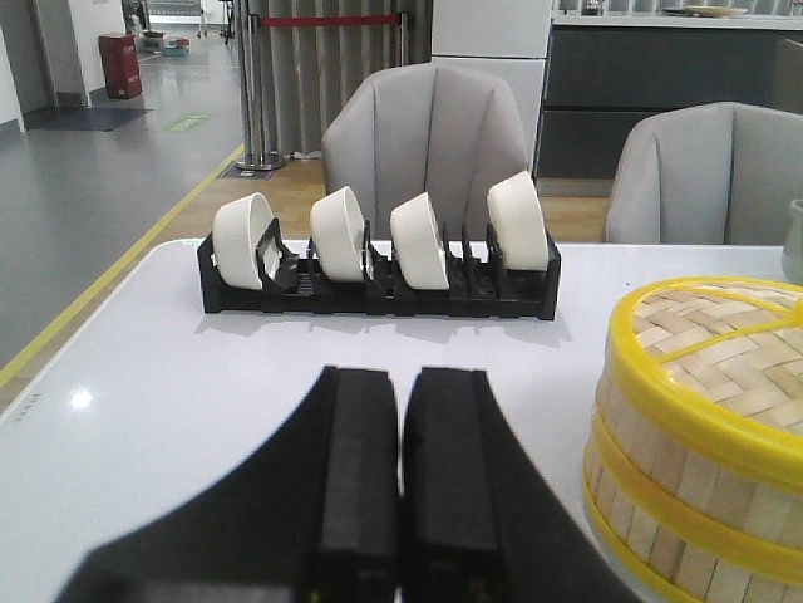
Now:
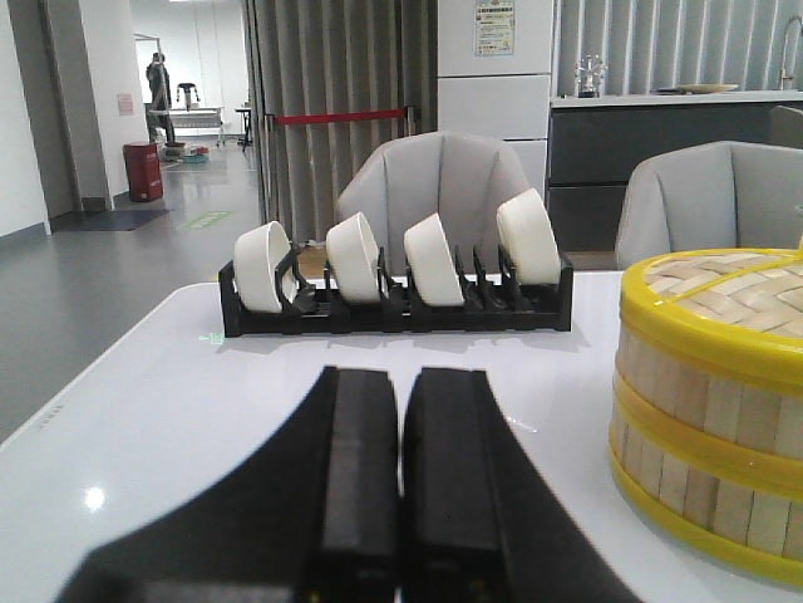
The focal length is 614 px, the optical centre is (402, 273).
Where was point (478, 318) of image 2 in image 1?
[462, 304]
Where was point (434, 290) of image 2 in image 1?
[419, 275]
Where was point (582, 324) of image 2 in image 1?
[566, 313]
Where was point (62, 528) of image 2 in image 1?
[41, 547]
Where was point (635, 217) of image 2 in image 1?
[628, 182]
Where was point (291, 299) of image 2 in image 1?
[273, 274]
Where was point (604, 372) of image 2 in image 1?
[584, 374]
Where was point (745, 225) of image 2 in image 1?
[739, 194]
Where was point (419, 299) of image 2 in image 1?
[404, 282]
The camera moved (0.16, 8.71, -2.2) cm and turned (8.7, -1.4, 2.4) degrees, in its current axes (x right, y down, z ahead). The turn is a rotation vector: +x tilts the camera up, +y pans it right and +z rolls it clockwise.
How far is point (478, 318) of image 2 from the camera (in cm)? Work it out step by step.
In image 1: (462, 304)
Lens distortion: small
Corrected for the turn = (462, 304) rotated by (-8.7, 1.4, -2.4) degrees = (482, 396)
Disparity in y = 396 - 318 = 78 px
Pixels from centre = 396 - 273 = 123 px
Depth = (focal length * move down - pixels from centre * move ahead) / disparity = (614 * 8.71 - 123 * (-2.2)) / 78 = (5347.94 - (-270.6)) / 78 = 5618.54 / 78 = 72.0 cm
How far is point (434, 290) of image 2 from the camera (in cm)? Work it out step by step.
In image 1: (419, 275)
Lens distortion: small
Corrected for the turn = (419, 275) rotated by (-8.7, 1.4, -2.4) degrees = (436, 368)
Disparity in y = 368 - 290 = 78 px
Pixels from centre = 368 - 273 = 95 px
Depth = (focal length * move down - pixels from centre * move ahead) / disparity = (614 * 8.71 - 95 * (-2.2)) / 78 = (5347.94 - (-209)) / 78 = 5556.94 / 78 = 71.2 cm
